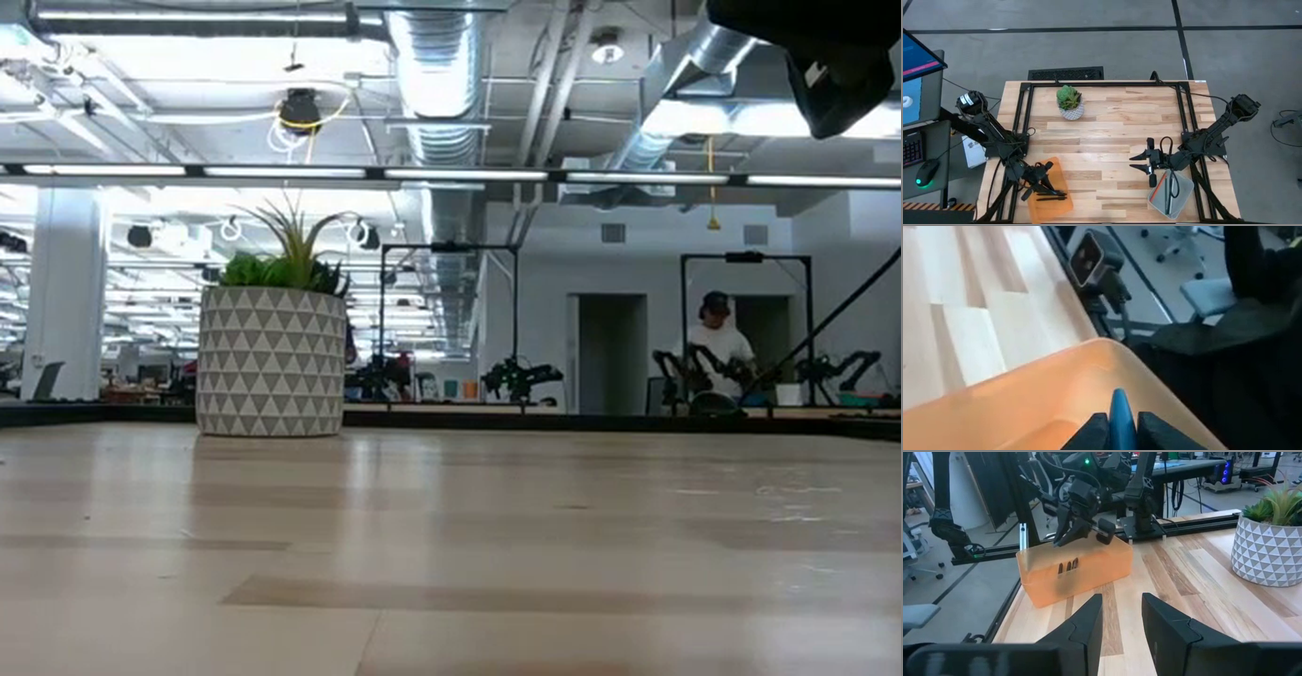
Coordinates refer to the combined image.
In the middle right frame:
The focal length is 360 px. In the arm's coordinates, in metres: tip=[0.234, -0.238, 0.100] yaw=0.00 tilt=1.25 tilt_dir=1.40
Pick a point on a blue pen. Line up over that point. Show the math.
Blue pen: at (1120, 429)
Going straight down, the gripper lands at: (1121, 428)
Gap right in the picture ≈ -0.005 m
Gap up in the picture ≈ -0.008 m
Picture right, in the arm's axes = (cos(yaw), sin(yaw)) = (cos(0.00), sin(0.00)) = (1.000, 0.000)
Picture up, in the arm's axes = (-sin(yaw), cos(yaw)) = (0.000, 1.000)
Move = gap right · picture right + gap up · picture up = -0.005 · (1.000, 0.000) + (-0.008) · (0.000, 1.000) = (-0.005, -0.008) m
New position = tip + move = (0.234, -0.238) + (-0.005, -0.008) = (0.229, -0.246) m
Length of the move = √((-0.005)² + (-0.008)²) = 0.009 m
Lined up already (within 0.02 m)? 0.009 < 0.02, so yes
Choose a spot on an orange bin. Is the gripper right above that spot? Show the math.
Orange bin: at (953, 439)
Going straight down, the gripper lands at: (1121, 428)
Gap right in the picture ≈ -0.043 m
Gap up in the picture ≈ 0.037 m, ignoring height (the point only appears below the landing spot because of the viewpoint)
Picture right, in the arm's axes = (cos(yaw), sin(yaw)) = (cos(0.00), sin(0.00)) = (1.000, 0.000)
Picture up, in the arm's axes = (-sin(yaw), cos(yaw)) = (0.000, 1.000)
Move = gap right · picture right + gap up · picture up = -0.043 · (1.000, 0.000) + 0.037 · (0.000, 1.000) = (-0.043, 0.037) m
New position = tip + move = (0.234, -0.238) + (-0.043, 0.037) = (0.191, -0.201) m
Length of the move = √((-0.043)² + 0.037²) = 0.057 m
Lined up (within 0.02 m)? 0.057 ≥ 0.02, so no
